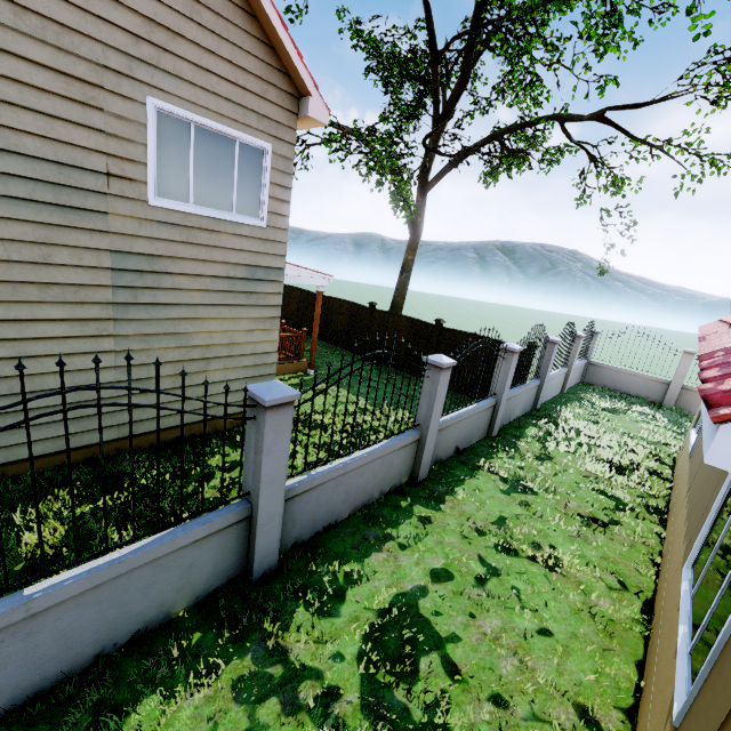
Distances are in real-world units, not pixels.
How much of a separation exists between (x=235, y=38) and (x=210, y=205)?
8.06 ft

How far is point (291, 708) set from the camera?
313cm

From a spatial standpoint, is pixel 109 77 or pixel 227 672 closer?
pixel 227 672

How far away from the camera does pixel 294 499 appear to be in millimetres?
4559

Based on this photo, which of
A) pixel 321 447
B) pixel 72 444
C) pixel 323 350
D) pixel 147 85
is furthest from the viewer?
pixel 323 350

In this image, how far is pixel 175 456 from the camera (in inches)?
245

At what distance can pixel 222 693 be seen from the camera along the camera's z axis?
3.12 meters

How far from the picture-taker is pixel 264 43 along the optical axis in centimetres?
592

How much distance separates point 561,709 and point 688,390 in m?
15.4

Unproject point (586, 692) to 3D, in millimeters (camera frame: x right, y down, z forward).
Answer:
(2201, 3259, 3641)

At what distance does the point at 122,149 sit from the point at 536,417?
11389mm

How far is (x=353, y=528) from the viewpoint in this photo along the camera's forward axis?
5.36 metres

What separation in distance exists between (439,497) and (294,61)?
7784 millimetres

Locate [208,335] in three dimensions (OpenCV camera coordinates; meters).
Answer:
(-2.87, -0.55, 6.68)

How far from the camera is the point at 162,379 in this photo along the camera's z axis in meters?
6.31

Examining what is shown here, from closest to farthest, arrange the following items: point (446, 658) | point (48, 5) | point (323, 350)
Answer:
point (446, 658) < point (48, 5) < point (323, 350)

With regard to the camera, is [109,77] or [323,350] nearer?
[109,77]

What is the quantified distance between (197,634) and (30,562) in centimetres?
218

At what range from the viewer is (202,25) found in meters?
5.25

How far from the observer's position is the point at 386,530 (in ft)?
17.8

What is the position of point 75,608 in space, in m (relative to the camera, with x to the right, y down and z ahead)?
(-2.36, 1.98, 2.98)

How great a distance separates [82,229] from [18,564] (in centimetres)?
415

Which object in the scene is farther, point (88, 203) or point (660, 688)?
point (88, 203)
